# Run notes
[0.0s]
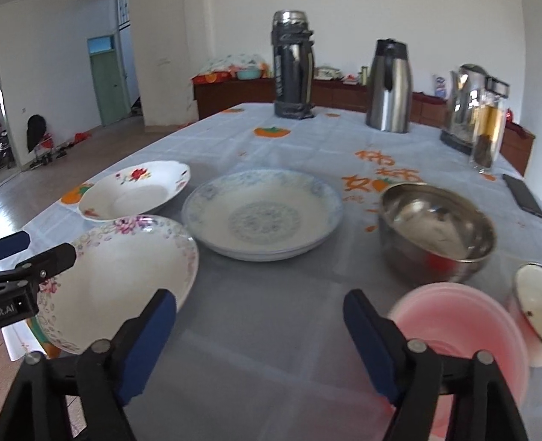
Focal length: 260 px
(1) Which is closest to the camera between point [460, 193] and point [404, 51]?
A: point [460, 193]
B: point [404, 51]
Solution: A
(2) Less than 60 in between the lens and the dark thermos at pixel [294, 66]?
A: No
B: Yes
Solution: B
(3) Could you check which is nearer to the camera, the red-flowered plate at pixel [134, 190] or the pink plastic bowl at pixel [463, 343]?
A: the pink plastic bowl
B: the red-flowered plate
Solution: A
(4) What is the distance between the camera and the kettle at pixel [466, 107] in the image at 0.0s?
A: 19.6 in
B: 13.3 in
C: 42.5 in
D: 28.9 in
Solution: A
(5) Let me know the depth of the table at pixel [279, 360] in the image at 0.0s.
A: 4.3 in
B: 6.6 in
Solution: B
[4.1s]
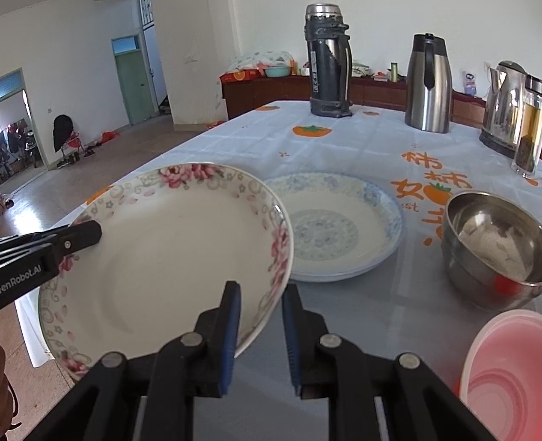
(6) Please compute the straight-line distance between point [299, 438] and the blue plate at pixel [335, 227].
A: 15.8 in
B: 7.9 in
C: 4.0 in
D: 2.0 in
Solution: B
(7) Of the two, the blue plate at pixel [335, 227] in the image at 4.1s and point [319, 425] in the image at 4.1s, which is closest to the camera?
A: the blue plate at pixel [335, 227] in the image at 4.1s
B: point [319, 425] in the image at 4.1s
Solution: B
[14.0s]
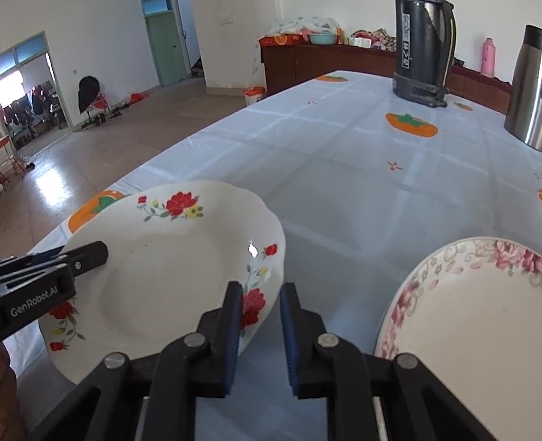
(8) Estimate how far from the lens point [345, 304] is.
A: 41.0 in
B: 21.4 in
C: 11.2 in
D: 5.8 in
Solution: D
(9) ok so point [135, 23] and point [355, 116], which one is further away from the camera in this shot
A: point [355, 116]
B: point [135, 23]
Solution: B
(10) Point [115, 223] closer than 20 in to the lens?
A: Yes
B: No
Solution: A
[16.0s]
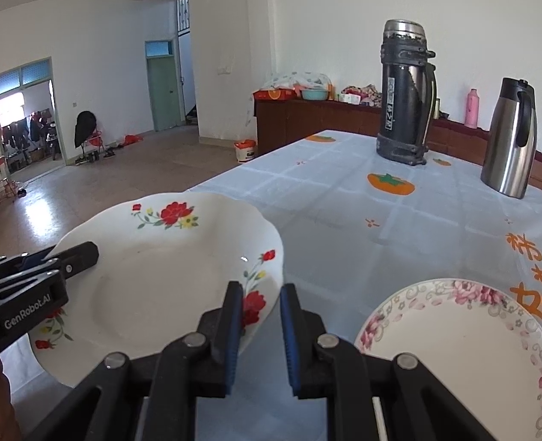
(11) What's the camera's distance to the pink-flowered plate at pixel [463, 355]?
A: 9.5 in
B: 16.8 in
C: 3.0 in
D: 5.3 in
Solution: D
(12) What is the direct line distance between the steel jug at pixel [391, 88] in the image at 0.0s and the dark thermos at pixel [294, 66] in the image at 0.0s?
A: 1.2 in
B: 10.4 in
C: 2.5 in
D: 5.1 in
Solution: B
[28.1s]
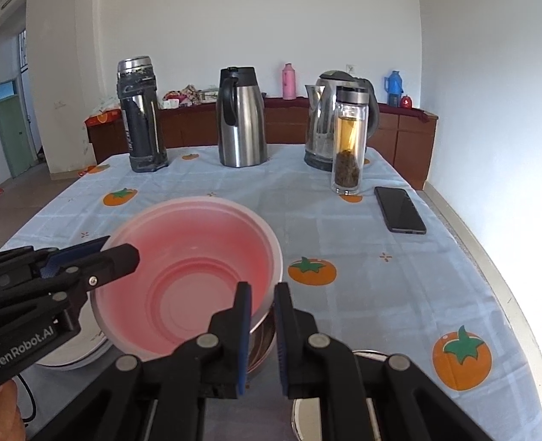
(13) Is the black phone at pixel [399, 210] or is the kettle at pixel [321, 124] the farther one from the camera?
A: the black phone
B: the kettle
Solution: B
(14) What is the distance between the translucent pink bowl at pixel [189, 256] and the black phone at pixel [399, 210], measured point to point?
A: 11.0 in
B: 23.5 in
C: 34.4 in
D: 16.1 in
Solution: D
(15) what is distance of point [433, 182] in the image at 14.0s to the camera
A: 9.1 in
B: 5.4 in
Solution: A
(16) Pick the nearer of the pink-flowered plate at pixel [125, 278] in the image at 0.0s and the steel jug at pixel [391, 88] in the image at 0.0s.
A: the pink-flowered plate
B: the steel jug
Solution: A
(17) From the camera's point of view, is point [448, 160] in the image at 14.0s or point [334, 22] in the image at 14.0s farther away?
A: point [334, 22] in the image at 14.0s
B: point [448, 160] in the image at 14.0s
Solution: A
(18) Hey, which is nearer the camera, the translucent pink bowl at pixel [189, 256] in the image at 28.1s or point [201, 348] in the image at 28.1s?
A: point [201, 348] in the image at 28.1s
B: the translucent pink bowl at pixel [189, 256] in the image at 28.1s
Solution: A
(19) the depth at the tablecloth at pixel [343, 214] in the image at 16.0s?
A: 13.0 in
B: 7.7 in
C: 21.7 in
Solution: A
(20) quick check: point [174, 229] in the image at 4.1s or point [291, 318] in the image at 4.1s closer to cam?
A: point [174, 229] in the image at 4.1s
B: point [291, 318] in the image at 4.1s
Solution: B
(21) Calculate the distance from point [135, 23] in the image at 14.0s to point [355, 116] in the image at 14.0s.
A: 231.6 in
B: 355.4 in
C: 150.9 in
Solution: A
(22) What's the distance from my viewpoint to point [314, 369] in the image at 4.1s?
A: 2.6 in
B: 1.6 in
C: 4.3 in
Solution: A
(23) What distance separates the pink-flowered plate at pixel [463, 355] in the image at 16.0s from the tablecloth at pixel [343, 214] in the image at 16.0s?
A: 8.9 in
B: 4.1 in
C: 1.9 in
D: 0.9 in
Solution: A
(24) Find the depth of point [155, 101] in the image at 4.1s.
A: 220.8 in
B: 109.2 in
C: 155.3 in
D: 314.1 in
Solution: A
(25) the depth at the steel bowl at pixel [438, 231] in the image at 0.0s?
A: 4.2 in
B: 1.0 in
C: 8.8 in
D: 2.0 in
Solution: C
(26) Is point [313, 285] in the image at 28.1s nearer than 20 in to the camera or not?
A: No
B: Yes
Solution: B
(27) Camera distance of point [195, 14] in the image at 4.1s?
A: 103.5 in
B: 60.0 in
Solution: A
